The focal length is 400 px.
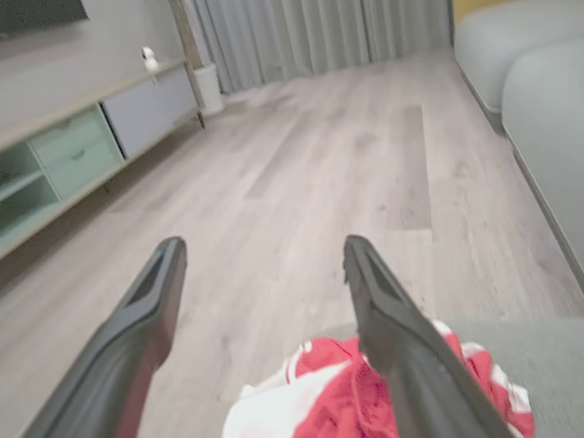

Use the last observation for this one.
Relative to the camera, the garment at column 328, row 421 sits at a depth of 0.31 metres.
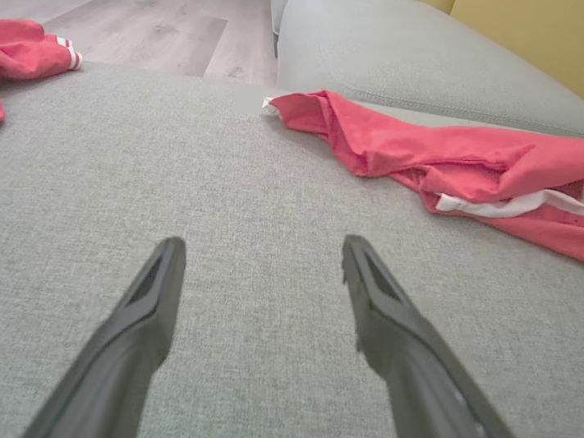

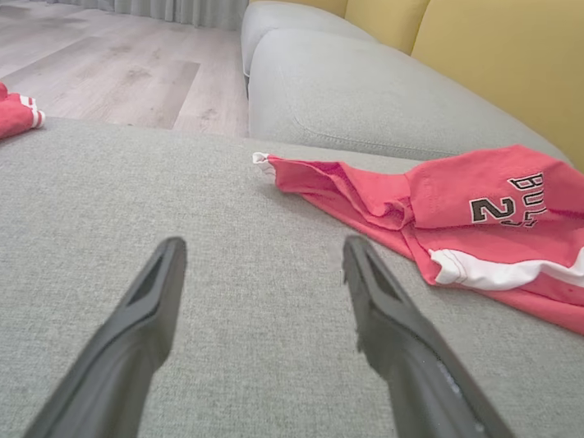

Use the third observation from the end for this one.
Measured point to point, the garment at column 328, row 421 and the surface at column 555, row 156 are 0.87 metres apart.
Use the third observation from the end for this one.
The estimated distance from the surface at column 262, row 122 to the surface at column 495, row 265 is 1.94 metres.
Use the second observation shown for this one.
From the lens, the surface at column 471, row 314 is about 0.22 metres away.
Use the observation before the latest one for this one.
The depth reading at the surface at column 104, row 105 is 0.32 metres.
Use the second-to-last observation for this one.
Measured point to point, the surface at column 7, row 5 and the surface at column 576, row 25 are 2.17 metres apart.
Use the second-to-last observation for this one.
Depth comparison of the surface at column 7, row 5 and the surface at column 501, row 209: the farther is the surface at column 7, row 5.
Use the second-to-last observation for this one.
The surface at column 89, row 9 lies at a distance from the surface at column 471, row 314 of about 2.27 metres.
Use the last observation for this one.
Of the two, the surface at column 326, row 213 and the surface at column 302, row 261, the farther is the surface at column 326, row 213.
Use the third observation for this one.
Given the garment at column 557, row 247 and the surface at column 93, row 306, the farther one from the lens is the garment at column 557, row 247.
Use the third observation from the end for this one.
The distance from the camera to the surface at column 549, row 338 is 0.38 metres.
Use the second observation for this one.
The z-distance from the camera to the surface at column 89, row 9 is 1.89 metres.
